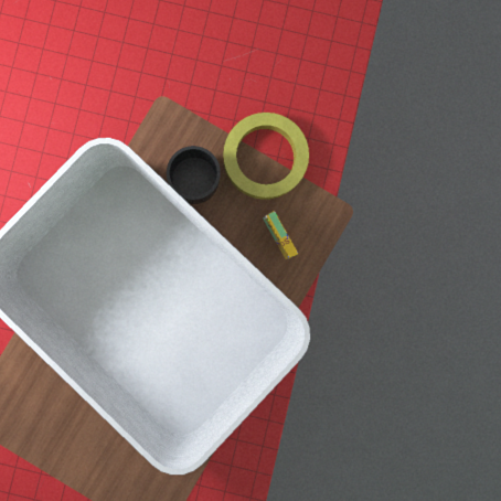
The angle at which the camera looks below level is 86°.
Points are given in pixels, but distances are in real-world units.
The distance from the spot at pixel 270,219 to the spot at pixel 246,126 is 12cm.
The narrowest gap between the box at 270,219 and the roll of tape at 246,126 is 2cm.
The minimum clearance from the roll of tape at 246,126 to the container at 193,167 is 1cm.
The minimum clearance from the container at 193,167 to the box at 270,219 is 7cm.
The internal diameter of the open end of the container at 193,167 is 6cm.
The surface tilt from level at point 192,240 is 0°.
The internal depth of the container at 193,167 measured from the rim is 6cm.
